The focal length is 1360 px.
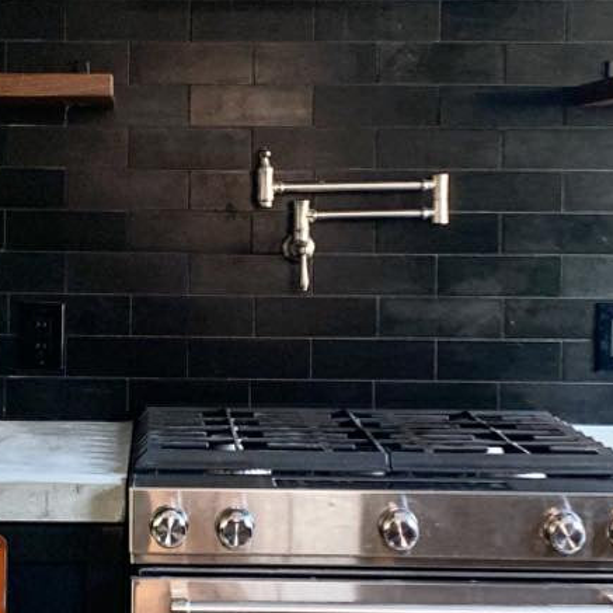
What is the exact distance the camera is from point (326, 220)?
10.7ft

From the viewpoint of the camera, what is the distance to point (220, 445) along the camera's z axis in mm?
2659

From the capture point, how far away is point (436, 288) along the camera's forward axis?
10.8 feet

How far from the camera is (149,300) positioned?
3223mm

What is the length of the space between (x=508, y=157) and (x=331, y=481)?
112cm

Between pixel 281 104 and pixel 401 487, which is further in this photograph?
pixel 281 104

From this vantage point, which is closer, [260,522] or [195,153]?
[260,522]

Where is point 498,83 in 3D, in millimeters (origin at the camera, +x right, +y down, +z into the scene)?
(444, -522, 3279)

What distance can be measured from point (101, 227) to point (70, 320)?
0.23 metres

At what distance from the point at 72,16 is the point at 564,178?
1217 mm

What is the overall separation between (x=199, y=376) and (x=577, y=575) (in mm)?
1068

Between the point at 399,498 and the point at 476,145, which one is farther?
the point at 476,145

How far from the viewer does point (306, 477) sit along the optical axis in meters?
2.52

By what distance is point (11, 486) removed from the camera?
2.47 meters

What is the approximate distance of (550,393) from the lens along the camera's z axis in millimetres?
3322

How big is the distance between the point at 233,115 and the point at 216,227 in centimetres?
27

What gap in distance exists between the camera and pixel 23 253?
3.18 meters

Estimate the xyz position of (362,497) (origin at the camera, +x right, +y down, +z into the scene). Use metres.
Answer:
(0.10, 0.34, 2.47)

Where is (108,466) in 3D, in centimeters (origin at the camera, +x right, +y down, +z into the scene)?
(-38, 31, 263)

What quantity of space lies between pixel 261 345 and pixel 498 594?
38.4 inches

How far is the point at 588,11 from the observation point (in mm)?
3285
